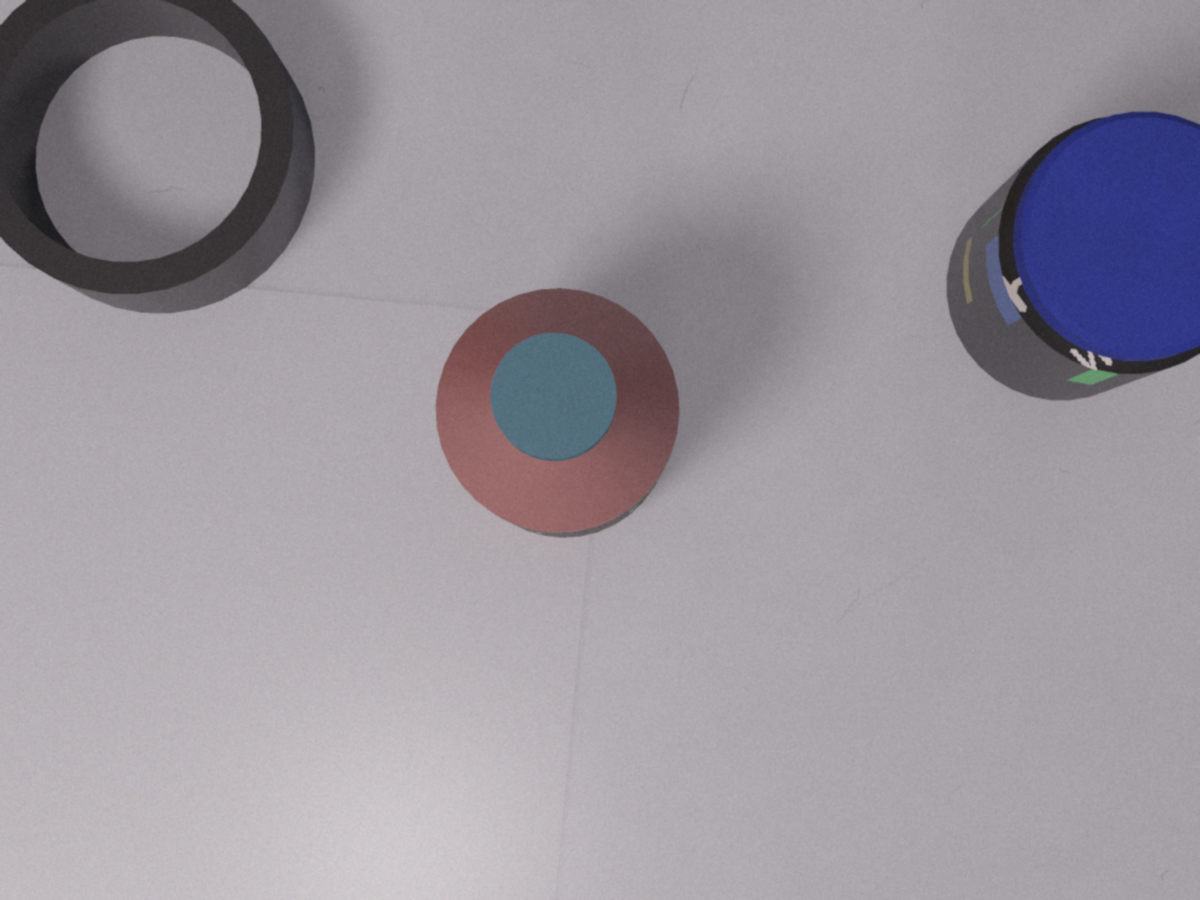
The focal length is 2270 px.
The jar at (x=1086, y=260) is at a depth of 57.4 centimeters.
The photo places the bottle at (x=558, y=411) at a depth of 53.9 centimeters.
The range from the camera to the point at (x=362, y=812) is 68.2 centimeters.
